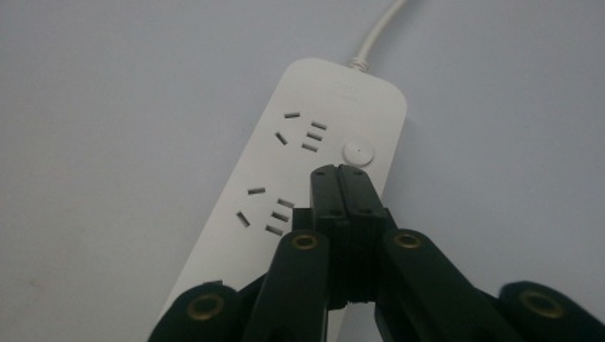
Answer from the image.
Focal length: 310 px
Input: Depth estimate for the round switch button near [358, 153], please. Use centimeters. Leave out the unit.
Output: 14.5
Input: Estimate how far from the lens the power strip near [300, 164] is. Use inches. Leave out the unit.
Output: 5.6
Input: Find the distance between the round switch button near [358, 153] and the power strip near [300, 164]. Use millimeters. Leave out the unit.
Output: 28
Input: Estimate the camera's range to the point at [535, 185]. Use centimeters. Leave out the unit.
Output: 17.8
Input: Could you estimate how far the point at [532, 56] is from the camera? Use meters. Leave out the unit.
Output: 0.213
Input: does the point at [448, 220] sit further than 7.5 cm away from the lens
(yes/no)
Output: Yes.
